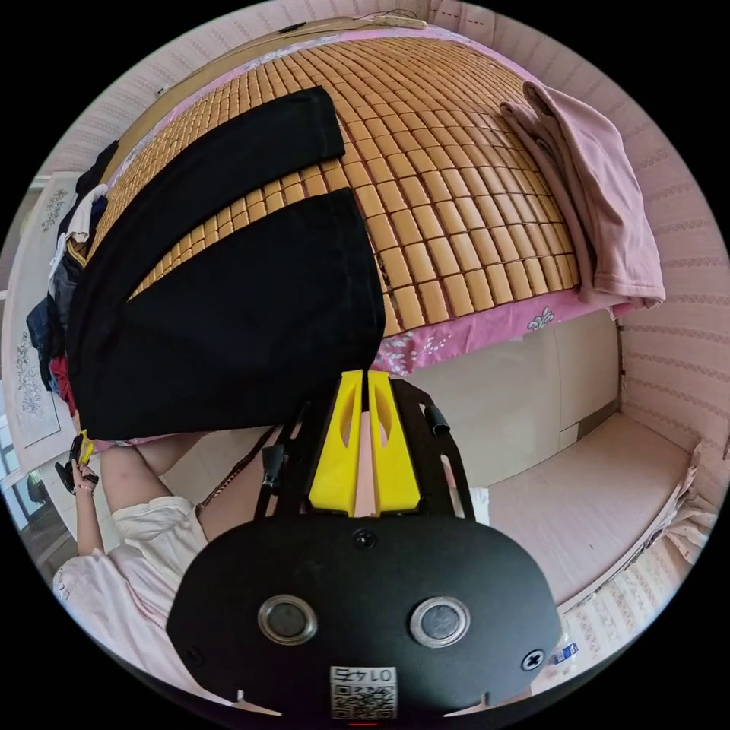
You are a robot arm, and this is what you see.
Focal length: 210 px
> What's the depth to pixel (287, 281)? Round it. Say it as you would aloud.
Twenty-one centimetres.
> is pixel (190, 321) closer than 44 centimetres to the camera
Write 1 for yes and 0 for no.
1
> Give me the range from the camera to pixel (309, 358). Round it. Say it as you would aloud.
Twenty-two centimetres.
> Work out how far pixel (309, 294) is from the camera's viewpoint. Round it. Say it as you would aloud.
Twenty-one centimetres.
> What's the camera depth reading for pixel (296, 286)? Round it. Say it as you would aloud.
Twenty-one centimetres.
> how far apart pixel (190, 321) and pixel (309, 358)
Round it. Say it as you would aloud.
Eighteen centimetres.
